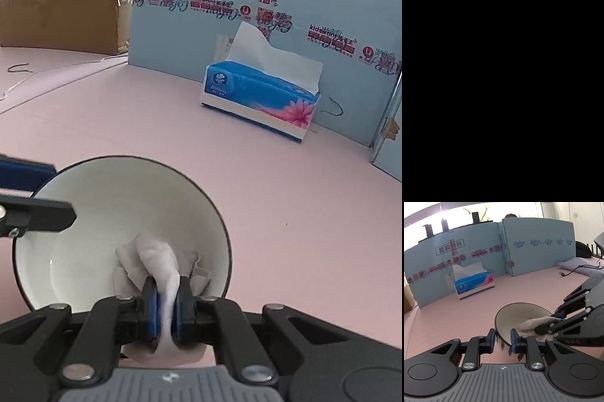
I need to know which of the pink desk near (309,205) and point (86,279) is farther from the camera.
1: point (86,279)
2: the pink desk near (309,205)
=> 2
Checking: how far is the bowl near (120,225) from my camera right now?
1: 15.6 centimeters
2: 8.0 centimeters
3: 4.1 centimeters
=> 1
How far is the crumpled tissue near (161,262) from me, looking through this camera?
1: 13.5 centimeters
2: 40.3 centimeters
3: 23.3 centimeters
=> 1
